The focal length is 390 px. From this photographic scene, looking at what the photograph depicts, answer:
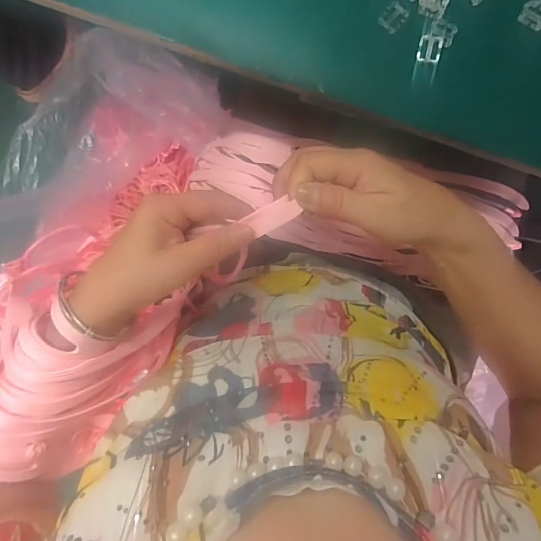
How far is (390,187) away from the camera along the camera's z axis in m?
0.24

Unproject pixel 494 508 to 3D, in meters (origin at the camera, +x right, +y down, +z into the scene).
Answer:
(0.112, 0.116, 0.208)

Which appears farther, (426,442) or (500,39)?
(500,39)

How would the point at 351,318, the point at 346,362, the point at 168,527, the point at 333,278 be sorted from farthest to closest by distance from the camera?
the point at 333,278
the point at 351,318
the point at 346,362
the point at 168,527

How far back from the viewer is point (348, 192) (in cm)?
24.3

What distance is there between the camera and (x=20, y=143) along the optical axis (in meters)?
0.60

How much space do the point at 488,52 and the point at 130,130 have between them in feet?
2.17

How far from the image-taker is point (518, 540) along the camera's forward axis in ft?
0.64

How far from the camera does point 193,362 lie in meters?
0.29

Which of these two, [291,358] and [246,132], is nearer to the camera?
[291,358]

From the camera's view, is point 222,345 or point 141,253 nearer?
point 141,253

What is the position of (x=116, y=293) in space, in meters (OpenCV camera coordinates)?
(-0.100, 0.013, 0.254)

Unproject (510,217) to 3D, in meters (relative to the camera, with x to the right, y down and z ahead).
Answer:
(0.283, -0.066, 0.452)

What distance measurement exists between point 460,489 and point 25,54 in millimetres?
1044

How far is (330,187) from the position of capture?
9.76 inches

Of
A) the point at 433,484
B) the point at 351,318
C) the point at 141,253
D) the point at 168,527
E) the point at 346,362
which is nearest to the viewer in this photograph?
the point at 168,527

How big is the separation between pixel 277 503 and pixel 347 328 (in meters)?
0.17

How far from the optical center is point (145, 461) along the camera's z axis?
0.23m

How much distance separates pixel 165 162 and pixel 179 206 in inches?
26.99

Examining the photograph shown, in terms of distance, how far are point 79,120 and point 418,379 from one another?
0.64 meters

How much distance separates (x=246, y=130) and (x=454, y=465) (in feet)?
1.17

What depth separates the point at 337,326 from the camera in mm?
336

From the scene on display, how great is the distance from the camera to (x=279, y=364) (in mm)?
281
